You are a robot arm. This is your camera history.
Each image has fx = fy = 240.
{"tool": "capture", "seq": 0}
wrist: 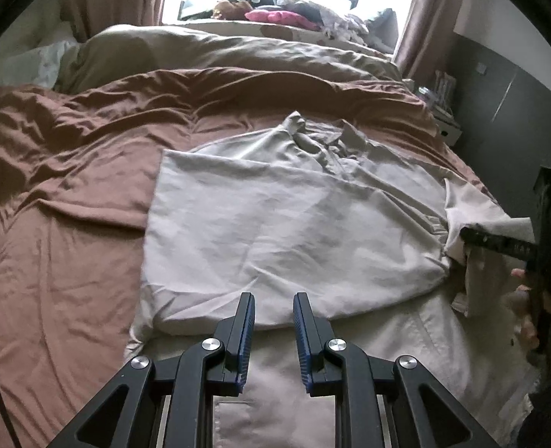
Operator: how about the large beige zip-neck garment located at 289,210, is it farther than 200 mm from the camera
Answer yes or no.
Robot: Yes.
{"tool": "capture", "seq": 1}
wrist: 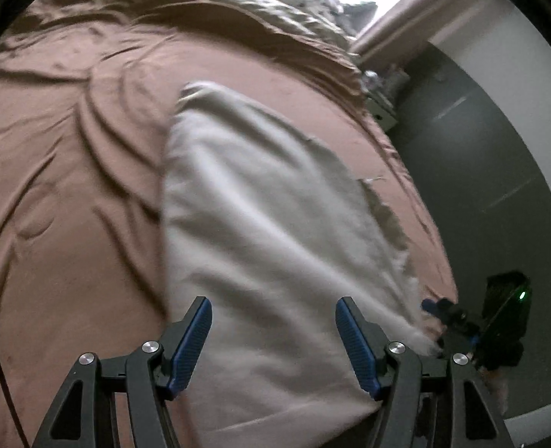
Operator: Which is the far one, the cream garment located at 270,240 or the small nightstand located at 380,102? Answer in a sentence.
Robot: The small nightstand is deeper.
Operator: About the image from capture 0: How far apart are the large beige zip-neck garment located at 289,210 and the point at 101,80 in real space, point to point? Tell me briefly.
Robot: Close to 732 mm.
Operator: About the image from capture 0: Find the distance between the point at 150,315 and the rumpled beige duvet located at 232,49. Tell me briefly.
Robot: Roughly 846 mm.
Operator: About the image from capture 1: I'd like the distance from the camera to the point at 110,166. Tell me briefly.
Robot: Roughly 176 mm from the viewpoint.
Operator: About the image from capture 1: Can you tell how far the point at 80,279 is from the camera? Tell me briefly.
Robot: Roughly 127 mm from the viewpoint.
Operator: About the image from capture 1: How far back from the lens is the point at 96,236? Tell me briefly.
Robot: 150 mm or so.
